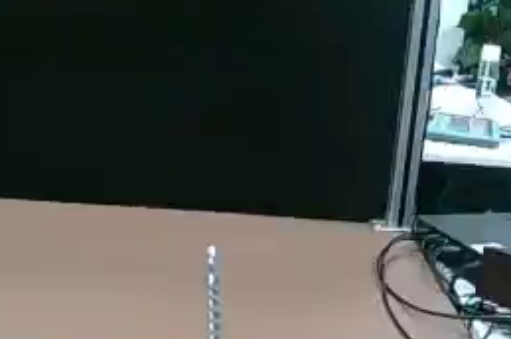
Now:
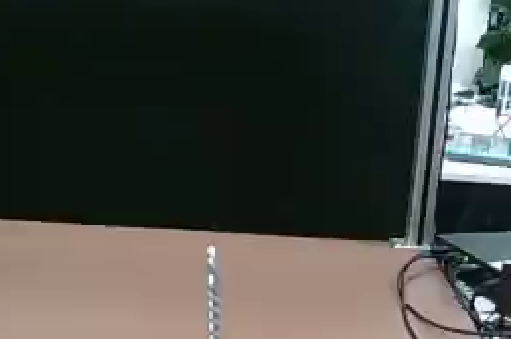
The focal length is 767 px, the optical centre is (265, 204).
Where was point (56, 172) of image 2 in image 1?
[31, 149]
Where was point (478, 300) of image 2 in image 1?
[458, 283]
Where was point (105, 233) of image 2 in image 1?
[82, 212]
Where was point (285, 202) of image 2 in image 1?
[265, 182]
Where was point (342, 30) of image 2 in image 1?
[324, 8]
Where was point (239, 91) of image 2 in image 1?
[219, 69]
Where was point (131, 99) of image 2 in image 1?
[108, 76]
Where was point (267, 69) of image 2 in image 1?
[248, 47]
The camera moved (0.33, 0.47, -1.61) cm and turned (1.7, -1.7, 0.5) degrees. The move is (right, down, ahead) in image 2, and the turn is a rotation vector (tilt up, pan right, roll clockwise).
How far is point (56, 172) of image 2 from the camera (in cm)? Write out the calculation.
In image 1: (31, 149)
Lens distortion: small
Corrected for the turn = (31, 149) rotated by (-1.7, 1.7, -0.5) degrees = (56, 174)
Parallax in y = 174 − 172 = 2 px, too small to triangulate
Depth by eye ≈ 135.6 cm
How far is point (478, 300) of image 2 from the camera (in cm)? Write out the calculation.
In image 1: (458, 283)
Lens distortion: small
Corrected for the turn = (458, 283) rotated by (-1.7, 1.7, -0.5) degrees = (484, 305)
Parallax in x = 484 − 478 = 6 px, too small to triangulate
Depth by eye ≈ 111.8 cm
